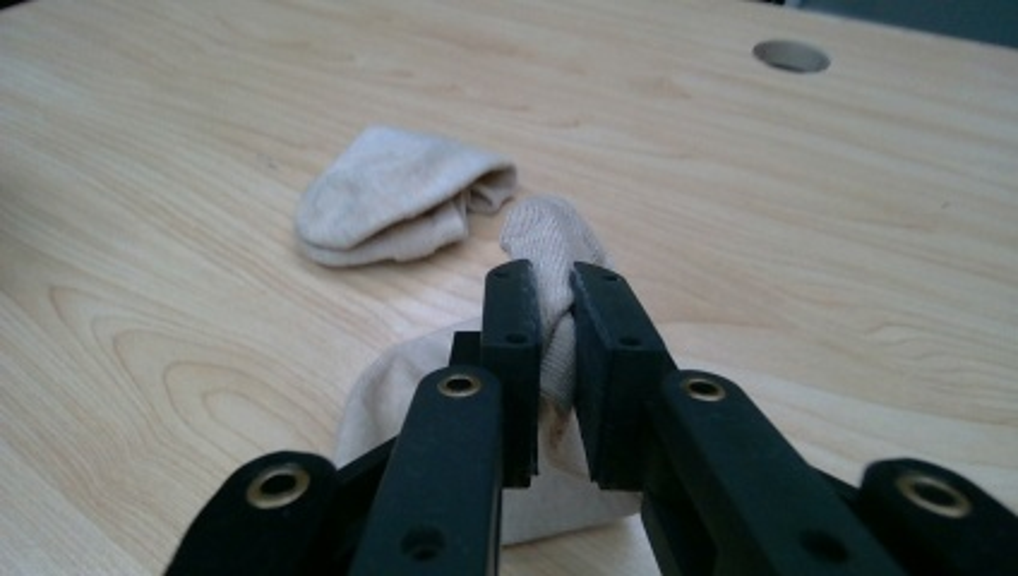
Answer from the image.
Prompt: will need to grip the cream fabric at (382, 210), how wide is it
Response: Roughly 9.0 cm.

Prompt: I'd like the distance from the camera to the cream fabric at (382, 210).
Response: Roughly 20.8 cm.

